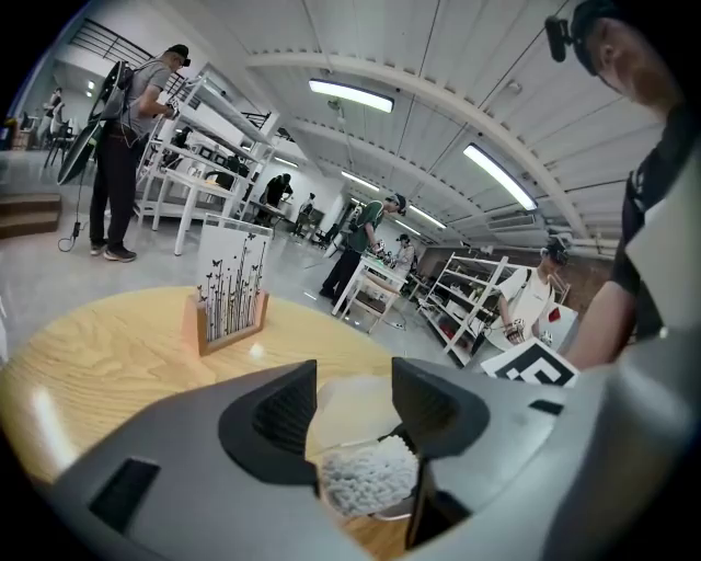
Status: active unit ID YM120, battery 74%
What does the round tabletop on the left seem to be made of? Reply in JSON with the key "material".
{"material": "wood"}
What distance separates point (477, 205) from the camera in feet? Number only.
9.5
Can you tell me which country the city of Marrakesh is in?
Marrakesh is in Morocco.
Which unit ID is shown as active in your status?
The active unit ID is YM120.
How far apart are point (464, 205) and point (477, 205) in real space, point to point in feet? Number only.
0.9
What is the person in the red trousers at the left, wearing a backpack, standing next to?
Their trousers are black, not red; they're beside white shelving.
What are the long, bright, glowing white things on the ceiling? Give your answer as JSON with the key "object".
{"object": "ceiling lights"}
From point (461, 176), how far is the spot seen at (342, 426) in feet? Number only.
11.9
